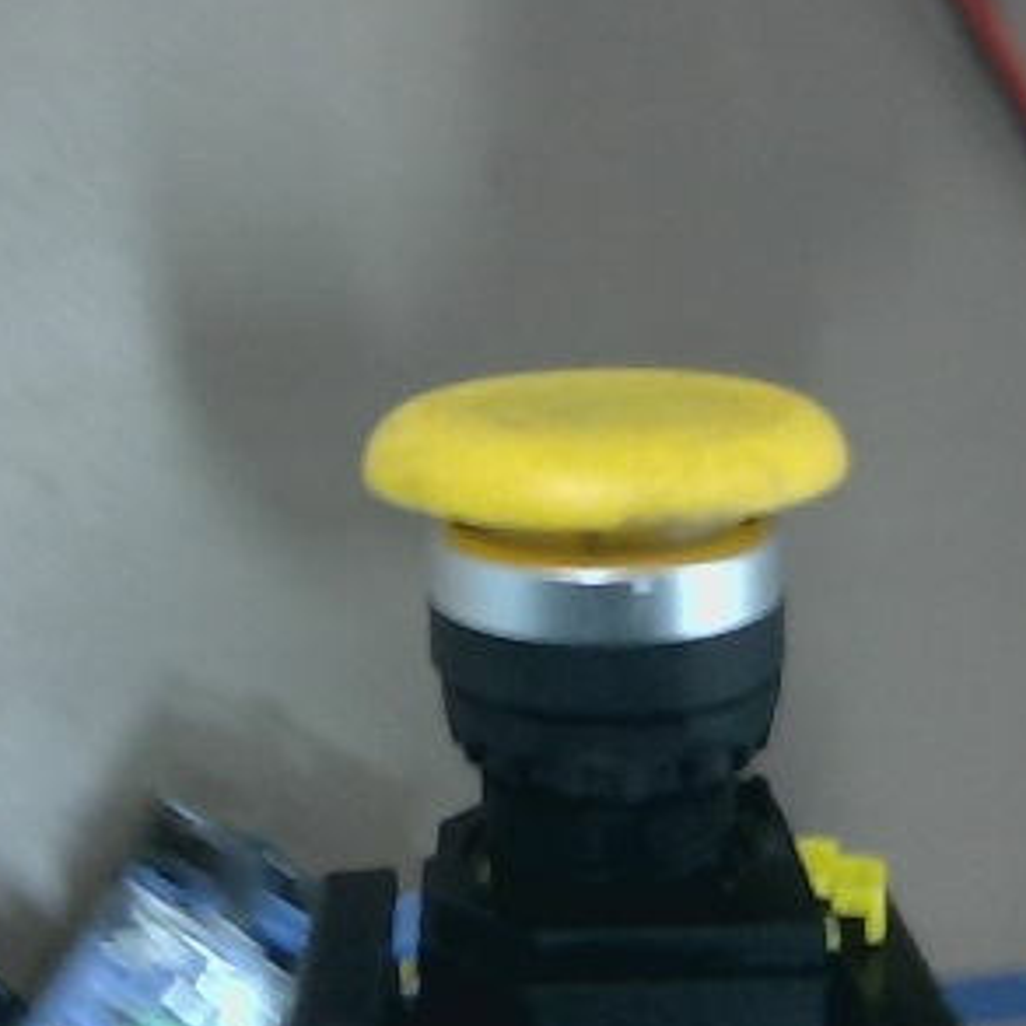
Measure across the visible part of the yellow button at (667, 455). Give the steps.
True size ≈ 4.2 cm
Edges: (365, 455), (845, 455)
Size in the image = 845 − 365 = 480 px
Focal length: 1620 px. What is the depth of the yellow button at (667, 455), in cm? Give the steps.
Depth = focal length × true size / size in the image = 1620 × 4.2 / 480 = 14.2 cm
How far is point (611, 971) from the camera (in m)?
0.129
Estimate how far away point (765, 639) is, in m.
0.139
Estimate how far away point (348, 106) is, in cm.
21.4
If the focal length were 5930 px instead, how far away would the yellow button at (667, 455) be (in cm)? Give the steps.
Depth = focal length × true size / size in the image = 5930 × 4.2 / 480 = 51.9 cm
